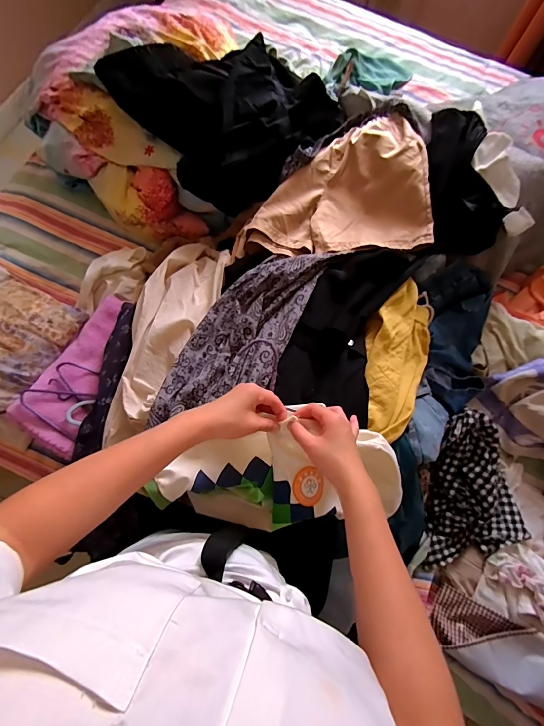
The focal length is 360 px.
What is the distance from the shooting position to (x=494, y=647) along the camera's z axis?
722 millimetres

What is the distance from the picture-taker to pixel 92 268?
81.7 centimetres

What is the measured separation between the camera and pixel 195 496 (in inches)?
23.13

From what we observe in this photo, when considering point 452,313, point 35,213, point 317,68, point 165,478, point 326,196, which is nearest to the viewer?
point 165,478

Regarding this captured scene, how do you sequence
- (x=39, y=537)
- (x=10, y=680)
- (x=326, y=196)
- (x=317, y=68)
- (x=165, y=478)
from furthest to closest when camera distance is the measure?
1. (x=317, y=68)
2. (x=326, y=196)
3. (x=165, y=478)
4. (x=39, y=537)
5. (x=10, y=680)

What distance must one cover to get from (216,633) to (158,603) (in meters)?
0.04

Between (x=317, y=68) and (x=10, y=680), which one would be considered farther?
(x=317, y=68)

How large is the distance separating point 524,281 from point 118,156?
3.513ft

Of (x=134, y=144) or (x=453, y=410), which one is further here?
(x=134, y=144)

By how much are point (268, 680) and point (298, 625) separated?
0.212 feet

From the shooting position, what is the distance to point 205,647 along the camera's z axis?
0.20m

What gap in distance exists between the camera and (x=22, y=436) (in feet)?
2.52

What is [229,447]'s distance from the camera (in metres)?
0.55

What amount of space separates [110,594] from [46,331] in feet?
2.35

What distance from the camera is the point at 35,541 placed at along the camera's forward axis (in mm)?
329

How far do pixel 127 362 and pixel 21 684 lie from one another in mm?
577

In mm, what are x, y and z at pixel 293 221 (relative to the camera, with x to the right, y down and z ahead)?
(48, -310, 784)

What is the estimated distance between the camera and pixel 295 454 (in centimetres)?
50.7

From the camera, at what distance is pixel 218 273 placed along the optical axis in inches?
30.02

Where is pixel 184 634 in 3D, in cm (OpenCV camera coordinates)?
(-4.8, 14.9, 19.6)

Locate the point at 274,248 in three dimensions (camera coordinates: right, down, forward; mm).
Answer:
(5, -245, 771)

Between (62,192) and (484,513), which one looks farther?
(62,192)

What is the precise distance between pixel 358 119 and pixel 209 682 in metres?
0.99
